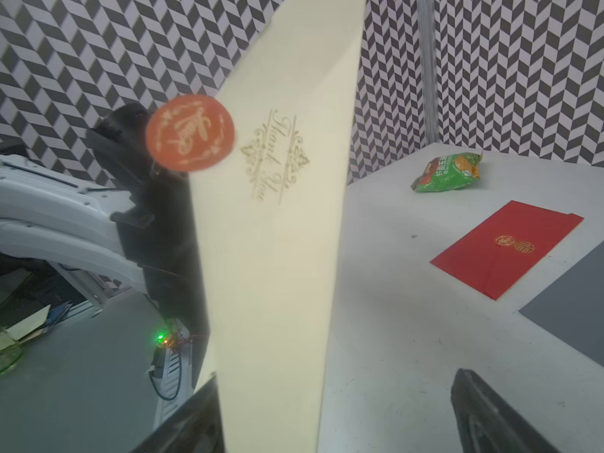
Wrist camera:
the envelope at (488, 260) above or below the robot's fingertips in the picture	Above.
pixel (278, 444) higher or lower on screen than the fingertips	Lower.
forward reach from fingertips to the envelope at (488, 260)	26.4 centimeters.
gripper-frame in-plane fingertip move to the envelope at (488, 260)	Right: 23.8 centimeters, down: 11.2 centimeters.
